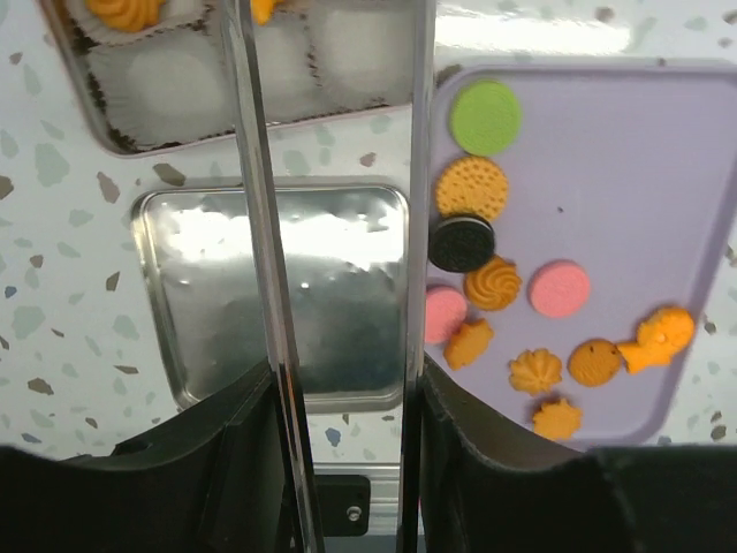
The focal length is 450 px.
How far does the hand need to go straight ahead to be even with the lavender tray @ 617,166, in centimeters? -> 17.5
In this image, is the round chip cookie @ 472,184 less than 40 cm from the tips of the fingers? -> Yes
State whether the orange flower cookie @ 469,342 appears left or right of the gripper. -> right
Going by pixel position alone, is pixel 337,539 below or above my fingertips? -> Below
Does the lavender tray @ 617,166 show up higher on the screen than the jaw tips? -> Yes
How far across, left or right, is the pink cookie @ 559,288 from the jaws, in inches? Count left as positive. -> -5.6
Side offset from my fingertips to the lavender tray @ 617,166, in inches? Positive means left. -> -6.8
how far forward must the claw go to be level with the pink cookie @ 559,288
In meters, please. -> 0.132
